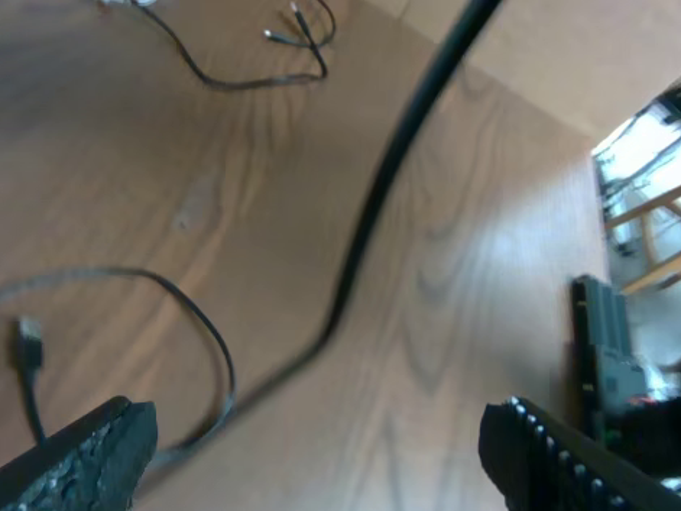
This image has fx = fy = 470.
the surface at <616, 196> depth estimate ... 2386 millimetres
larger camera distance the surface at <289, 268> or the surface at <561, 359> ... the surface at <561, 359>
d(the surface at <417, 339>, the surface at <289, 268>) ... 136 millimetres
distance the surface at <87, 109> to the surface at <463, 445> ... 446 millimetres
the surface at <87, 109> depth ... 415 millimetres
estimated depth of the surface at <38, 31> ... 437 millimetres
